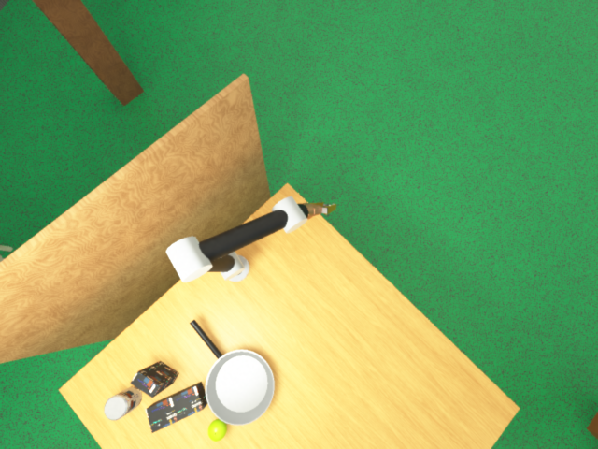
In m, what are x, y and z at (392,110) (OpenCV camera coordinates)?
(0.671, -0.811, 2.160)

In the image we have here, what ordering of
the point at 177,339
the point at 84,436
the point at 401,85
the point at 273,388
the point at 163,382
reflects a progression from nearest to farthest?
the point at 163,382 < the point at 273,388 < the point at 177,339 < the point at 84,436 < the point at 401,85

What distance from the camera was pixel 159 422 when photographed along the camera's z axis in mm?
1004

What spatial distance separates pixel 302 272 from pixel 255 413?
1.705 feet

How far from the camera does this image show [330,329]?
1.16m

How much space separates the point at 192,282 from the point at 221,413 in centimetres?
47.8

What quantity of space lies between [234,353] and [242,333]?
0.07 meters

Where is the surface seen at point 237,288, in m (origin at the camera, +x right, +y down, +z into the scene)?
(-0.240, 0.251, 1.186)

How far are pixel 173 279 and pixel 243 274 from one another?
671 mm

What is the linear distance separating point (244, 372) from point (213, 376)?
0.358 feet

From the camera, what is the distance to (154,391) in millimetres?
936

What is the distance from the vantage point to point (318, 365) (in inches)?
44.35

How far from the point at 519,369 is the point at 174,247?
2048 mm

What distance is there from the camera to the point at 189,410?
1016mm

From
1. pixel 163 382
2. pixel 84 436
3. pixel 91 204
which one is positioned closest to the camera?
pixel 91 204

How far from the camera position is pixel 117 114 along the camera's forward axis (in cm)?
209.1

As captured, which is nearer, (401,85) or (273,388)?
(273,388)

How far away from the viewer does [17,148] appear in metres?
2.01

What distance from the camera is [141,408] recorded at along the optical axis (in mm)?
1075

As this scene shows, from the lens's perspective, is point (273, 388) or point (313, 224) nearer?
point (273, 388)

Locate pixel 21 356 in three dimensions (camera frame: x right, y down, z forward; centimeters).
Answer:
(-97.5, 46.5, 106.4)

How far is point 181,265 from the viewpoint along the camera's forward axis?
0.71m
